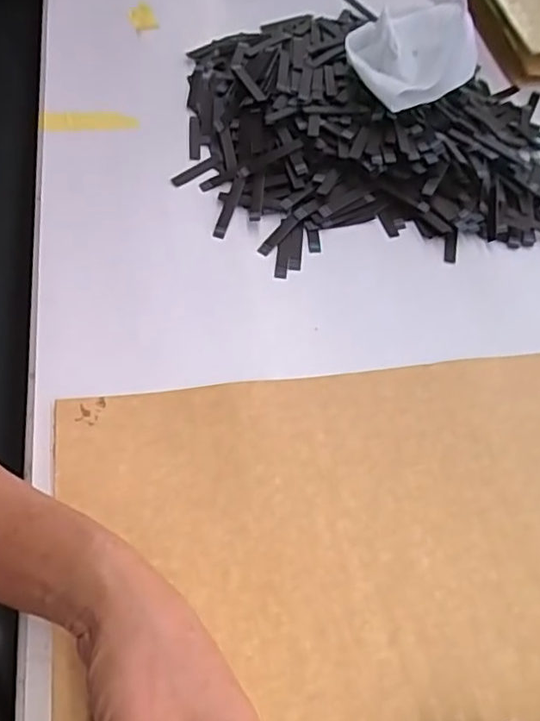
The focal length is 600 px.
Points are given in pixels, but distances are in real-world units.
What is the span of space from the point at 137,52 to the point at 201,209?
407 mm

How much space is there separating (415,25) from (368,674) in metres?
0.503

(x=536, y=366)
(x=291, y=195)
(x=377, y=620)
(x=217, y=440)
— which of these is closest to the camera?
(x=377, y=620)

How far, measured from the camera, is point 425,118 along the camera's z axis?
51.4 centimetres

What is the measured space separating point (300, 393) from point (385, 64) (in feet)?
1.032

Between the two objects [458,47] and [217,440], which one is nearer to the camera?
[217,440]

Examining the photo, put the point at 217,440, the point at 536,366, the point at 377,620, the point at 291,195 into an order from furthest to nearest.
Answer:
the point at 291,195 > the point at 536,366 > the point at 217,440 > the point at 377,620

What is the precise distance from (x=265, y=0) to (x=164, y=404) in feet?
1.887

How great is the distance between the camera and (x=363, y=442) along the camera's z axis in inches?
15.32

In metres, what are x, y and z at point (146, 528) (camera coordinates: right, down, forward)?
(-0.072, 0.098, 0.349)

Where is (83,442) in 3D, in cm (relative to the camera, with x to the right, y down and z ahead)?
(-11.5, 5.0, 37.0)

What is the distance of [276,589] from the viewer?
336 mm

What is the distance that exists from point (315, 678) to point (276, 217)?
1.084 ft

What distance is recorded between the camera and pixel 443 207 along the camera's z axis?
1.610 ft

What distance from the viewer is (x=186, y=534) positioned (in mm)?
349

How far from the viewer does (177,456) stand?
373 mm

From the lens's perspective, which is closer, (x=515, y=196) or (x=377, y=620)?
(x=377, y=620)

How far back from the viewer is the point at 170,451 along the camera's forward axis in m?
0.374

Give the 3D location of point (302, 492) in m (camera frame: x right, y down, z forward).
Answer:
(0.020, 0.081, 0.368)

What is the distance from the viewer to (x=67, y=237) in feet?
1.608

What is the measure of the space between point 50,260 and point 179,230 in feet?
0.351

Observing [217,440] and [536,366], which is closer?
[217,440]

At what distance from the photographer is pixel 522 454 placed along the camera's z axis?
39.1cm
